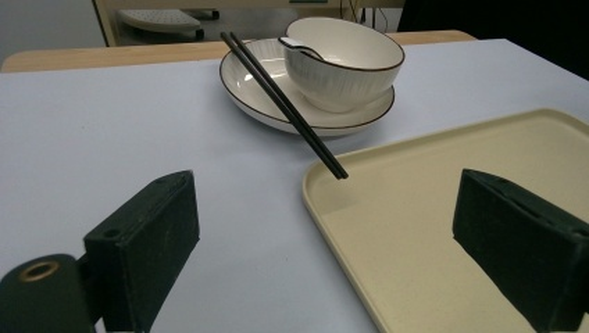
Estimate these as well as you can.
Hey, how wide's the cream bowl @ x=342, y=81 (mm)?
100 mm
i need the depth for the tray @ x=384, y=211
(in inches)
9.2 in
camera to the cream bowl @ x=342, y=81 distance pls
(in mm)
252 mm
